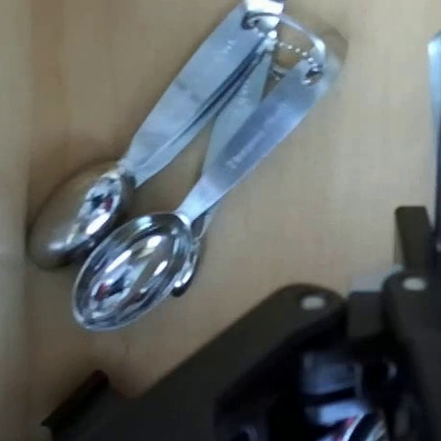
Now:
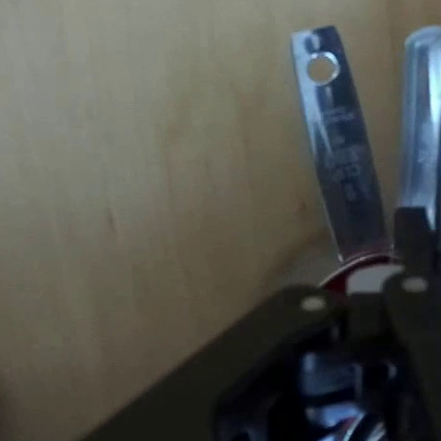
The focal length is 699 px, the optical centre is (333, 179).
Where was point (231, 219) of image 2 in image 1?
hidden
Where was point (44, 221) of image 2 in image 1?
hidden
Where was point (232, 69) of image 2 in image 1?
out of view
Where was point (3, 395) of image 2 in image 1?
out of view
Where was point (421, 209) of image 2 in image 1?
on the gripper
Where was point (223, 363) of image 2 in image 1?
on the gripper
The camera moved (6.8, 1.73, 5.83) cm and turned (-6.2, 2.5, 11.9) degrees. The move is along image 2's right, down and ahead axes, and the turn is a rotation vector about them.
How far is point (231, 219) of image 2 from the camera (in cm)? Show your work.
Same point in image 1: hidden, so can't triangulate
Estimated depth: about 24.2 cm
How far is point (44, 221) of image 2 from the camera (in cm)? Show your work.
Same point in image 1: hidden, so can't triangulate
Estimated depth: about 22.7 cm
